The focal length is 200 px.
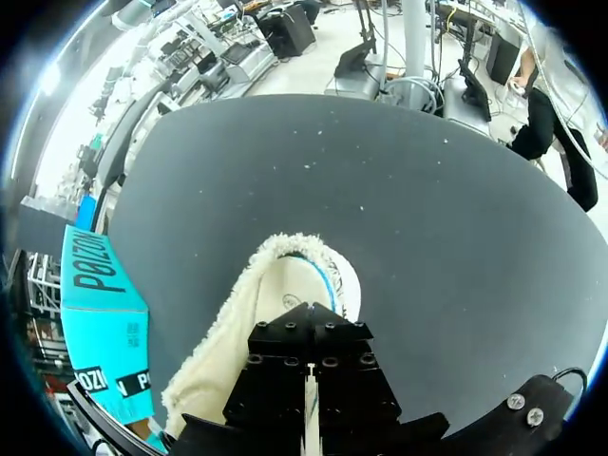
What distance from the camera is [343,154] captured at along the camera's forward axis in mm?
174

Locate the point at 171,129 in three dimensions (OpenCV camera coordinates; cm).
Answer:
(-29.7, -22.3, 31.5)

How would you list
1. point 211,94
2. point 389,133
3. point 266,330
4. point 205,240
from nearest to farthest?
point 266,330 → point 389,133 → point 205,240 → point 211,94

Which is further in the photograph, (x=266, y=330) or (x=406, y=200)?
(x=406, y=200)

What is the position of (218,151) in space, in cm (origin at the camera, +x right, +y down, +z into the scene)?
(-11.9, -10.7, 23.0)

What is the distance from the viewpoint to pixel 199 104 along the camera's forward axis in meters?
0.30

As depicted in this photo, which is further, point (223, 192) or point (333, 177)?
point (223, 192)

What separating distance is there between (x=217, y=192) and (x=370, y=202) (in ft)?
0.55

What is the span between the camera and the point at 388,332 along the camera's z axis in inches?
5.11

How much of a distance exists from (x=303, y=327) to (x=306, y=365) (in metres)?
0.02

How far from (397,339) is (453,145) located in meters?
0.18

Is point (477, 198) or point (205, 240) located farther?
point (205, 240)

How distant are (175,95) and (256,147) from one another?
10.519ft

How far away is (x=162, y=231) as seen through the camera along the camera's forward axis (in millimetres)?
232

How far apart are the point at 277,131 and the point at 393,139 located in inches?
4.94

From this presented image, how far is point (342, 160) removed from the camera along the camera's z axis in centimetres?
17.3

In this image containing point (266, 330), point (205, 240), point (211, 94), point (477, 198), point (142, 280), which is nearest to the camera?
point (266, 330)

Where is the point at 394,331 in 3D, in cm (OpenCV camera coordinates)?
(6.4, 7.3, 12.8)

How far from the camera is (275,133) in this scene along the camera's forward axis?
0.674ft

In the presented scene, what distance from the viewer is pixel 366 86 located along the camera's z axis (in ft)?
2.28

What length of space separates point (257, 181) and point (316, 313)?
144 millimetres

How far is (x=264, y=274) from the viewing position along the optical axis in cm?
13.4

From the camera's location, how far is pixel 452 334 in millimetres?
112
